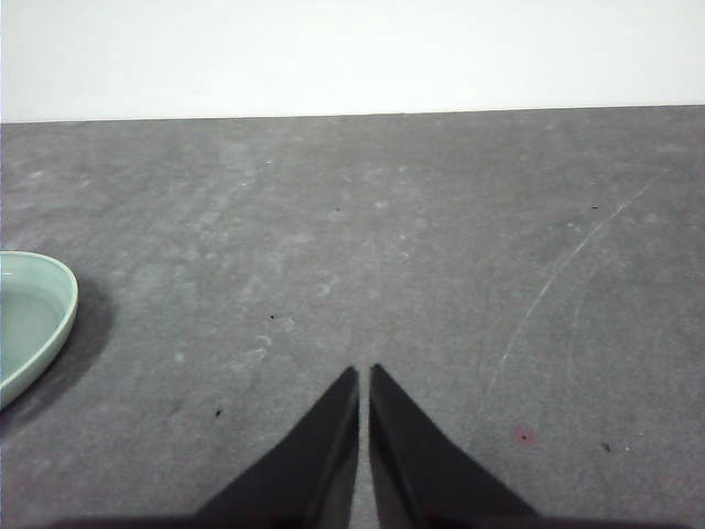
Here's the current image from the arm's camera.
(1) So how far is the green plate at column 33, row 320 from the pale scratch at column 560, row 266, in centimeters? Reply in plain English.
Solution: The straight-line distance between the green plate at column 33, row 320 and the pale scratch at column 560, row 266 is 37.1 cm.
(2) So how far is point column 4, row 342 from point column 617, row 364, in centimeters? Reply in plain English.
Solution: The straight-line distance between point column 4, row 342 and point column 617, row 364 is 37.5 cm.
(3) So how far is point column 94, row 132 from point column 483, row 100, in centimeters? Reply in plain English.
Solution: The straight-line distance between point column 94, row 132 and point column 483, row 100 is 53.8 cm.
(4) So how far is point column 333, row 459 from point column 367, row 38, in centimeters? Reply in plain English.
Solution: The straight-line distance between point column 333, row 459 and point column 367, row 38 is 63.9 cm.
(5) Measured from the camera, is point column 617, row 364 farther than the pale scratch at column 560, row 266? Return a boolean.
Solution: False
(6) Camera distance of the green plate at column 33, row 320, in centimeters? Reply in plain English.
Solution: The green plate at column 33, row 320 is at a depth of 34.0 cm.
